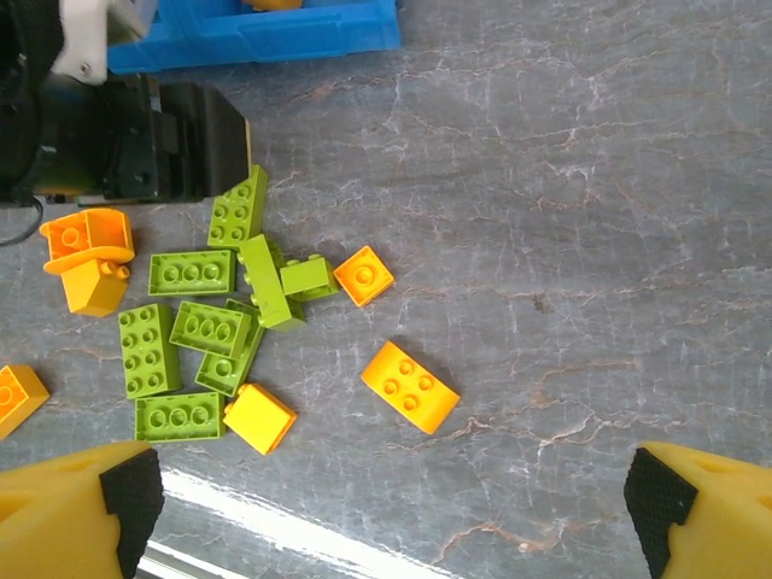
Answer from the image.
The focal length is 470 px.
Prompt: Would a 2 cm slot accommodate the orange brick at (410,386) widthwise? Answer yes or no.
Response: no

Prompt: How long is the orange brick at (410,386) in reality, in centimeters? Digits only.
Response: 6.0

